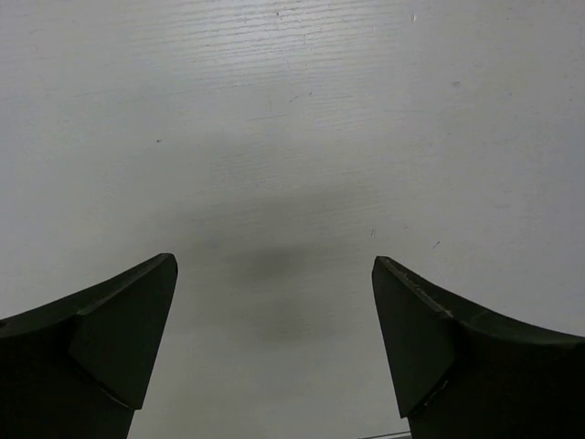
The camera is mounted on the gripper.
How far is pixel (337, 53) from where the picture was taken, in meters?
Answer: ~0.234 m
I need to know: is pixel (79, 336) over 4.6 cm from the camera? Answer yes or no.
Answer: Yes
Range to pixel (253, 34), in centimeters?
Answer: ~22.6 cm
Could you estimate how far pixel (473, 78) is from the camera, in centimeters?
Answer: ~24.7 cm
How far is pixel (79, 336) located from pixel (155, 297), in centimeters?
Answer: ~4.6 cm
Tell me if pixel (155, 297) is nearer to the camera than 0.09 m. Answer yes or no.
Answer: No
